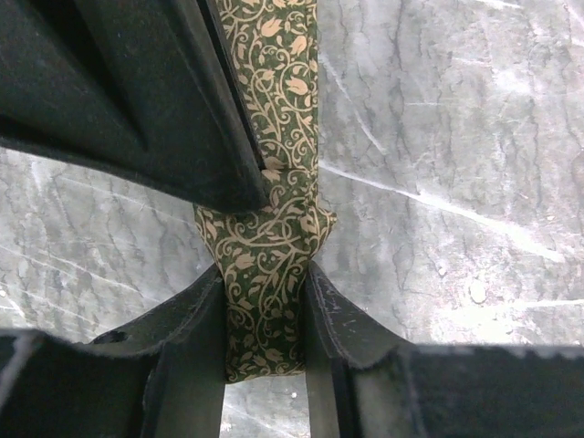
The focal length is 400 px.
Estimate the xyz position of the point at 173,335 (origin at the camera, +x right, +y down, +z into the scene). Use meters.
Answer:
(-0.023, 0.023, 0.076)

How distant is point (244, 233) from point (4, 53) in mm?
73

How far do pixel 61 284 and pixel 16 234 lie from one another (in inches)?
1.12

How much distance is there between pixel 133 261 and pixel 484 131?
14.6 cm

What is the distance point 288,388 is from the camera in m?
0.157

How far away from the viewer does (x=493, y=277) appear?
150 mm

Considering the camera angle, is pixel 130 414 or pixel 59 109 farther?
pixel 59 109

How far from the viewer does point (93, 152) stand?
9.3 cm

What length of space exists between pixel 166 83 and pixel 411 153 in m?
0.098

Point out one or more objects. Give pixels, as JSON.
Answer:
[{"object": "tie", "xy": [265, 247]}]

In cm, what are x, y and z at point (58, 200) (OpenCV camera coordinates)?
(-9.7, -0.8, 16.1)

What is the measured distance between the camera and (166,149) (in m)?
0.094

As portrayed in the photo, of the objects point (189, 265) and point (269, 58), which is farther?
point (189, 265)

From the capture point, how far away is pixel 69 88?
0.259 feet

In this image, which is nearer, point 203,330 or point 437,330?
point 203,330

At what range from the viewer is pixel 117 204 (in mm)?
159

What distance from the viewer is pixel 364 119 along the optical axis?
0.151 metres

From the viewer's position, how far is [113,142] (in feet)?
0.298
